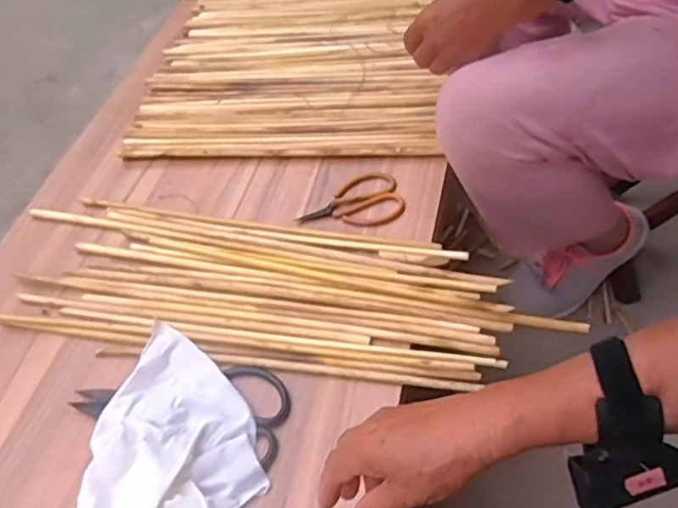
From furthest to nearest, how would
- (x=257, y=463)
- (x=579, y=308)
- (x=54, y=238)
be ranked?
(x=579, y=308) > (x=54, y=238) > (x=257, y=463)

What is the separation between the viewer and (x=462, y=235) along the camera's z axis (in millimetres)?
1010

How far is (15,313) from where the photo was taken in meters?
0.696

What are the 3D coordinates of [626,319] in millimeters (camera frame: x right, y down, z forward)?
(402, 91, 863)

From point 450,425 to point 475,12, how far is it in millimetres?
385

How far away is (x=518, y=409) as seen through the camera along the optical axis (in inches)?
14.74

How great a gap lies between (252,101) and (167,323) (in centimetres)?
32.2

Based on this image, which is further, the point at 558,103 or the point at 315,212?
the point at 315,212

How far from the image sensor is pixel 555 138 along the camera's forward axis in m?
0.582

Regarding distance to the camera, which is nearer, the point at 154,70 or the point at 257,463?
the point at 257,463

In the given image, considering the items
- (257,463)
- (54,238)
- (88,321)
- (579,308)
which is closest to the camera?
(257,463)

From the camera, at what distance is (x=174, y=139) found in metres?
0.809

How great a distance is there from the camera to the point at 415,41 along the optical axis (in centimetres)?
64.6

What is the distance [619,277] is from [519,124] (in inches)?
16.55

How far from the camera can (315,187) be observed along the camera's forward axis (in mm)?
741

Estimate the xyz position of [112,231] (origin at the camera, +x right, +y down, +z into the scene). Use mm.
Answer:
(-253, -28, 743)

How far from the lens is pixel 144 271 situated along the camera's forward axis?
0.700 meters

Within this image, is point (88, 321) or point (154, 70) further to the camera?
point (154, 70)

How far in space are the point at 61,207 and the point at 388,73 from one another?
43.4cm

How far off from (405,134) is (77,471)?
0.478m

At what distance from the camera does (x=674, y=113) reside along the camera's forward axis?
1.898 ft

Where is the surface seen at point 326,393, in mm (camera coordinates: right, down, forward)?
(-9, 125, 597)

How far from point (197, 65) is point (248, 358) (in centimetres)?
46.5
